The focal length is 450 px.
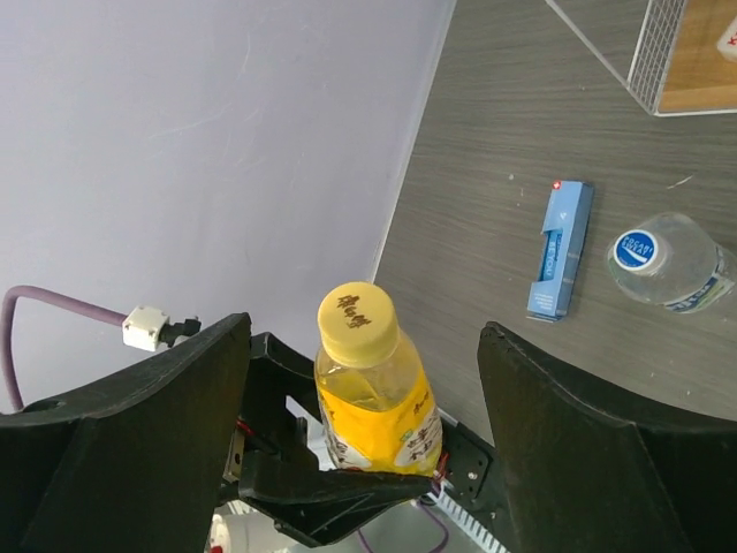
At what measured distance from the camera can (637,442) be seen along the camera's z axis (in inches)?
2.38

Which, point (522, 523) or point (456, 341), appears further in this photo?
point (456, 341)

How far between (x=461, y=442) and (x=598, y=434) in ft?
1.961

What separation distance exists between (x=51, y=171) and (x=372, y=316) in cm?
57.8

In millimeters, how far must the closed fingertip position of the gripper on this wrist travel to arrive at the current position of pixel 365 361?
28

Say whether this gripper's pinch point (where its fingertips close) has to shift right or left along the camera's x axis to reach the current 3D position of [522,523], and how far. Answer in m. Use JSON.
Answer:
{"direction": "right", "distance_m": 0.039}

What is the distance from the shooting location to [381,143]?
834mm

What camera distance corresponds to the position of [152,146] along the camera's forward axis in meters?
0.616

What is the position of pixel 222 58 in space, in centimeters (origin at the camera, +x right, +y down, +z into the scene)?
(-20.8, -30.8, 63.2)

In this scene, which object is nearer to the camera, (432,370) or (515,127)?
(515,127)

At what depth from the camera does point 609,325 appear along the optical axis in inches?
19.85

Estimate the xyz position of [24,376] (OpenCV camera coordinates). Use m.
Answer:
(-0.473, 0.137, 0.611)

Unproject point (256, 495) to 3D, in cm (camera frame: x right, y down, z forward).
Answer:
(-5.7, 10.9, 22.2)

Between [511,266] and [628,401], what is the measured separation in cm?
54.7

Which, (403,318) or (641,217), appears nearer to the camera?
(641,217)

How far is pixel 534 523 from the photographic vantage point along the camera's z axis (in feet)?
0.320

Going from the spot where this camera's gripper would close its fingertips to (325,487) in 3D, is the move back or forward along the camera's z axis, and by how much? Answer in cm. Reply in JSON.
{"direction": "forward", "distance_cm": 10.3}

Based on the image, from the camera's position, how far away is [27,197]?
21.77 inches

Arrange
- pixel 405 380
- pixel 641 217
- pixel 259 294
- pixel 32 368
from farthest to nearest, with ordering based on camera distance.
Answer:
pixel 259 294 > pixel 32 368 > pixel 641 217 > pixel 405 380

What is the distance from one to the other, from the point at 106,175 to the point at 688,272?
25.74 inches

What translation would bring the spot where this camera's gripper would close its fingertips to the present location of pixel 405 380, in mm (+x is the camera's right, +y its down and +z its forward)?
(18, 28, 48)

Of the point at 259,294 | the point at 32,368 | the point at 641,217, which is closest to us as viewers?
the point at 641,217

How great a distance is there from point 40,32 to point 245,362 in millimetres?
586

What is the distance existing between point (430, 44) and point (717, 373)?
0.676m

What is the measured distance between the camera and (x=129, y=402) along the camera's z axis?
79 mm

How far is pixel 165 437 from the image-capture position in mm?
90

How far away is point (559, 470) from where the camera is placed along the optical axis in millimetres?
85
